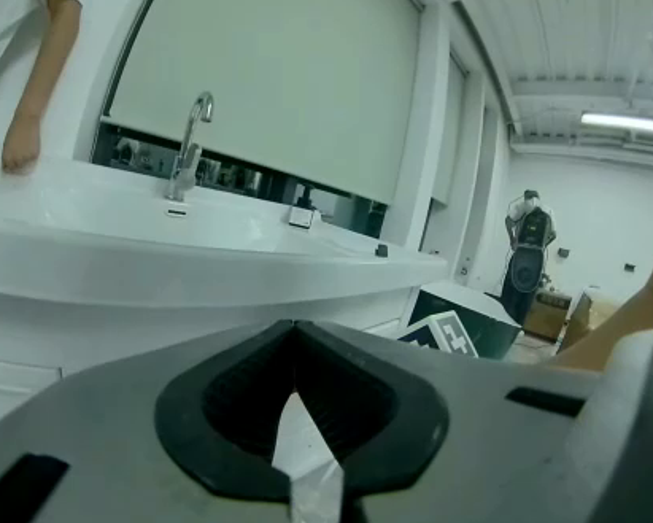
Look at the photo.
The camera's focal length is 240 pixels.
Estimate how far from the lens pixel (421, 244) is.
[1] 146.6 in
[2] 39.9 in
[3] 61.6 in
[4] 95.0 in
4

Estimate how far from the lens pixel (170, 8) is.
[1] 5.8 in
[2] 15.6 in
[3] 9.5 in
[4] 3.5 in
2

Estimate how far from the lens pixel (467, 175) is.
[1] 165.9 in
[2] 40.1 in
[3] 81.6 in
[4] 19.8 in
3

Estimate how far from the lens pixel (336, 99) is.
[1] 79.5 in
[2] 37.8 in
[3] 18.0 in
2

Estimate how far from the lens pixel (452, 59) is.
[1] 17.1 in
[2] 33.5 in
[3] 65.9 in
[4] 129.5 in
3

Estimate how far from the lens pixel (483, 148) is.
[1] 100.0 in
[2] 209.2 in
1

